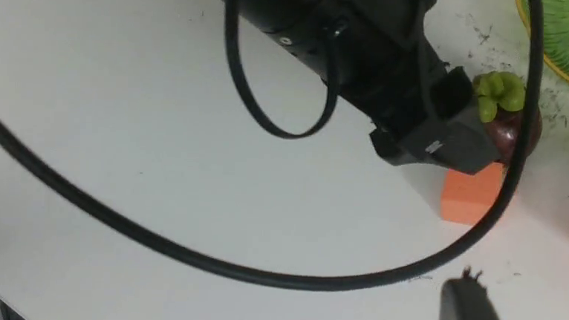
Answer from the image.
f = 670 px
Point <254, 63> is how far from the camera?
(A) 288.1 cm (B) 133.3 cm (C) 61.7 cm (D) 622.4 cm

C

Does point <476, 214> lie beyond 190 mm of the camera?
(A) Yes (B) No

A

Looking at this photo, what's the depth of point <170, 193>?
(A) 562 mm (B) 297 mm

A

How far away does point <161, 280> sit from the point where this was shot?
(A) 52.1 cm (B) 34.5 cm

A

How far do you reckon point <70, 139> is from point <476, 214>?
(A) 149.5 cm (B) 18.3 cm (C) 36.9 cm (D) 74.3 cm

C

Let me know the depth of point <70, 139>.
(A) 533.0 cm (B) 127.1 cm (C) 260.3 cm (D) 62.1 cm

D

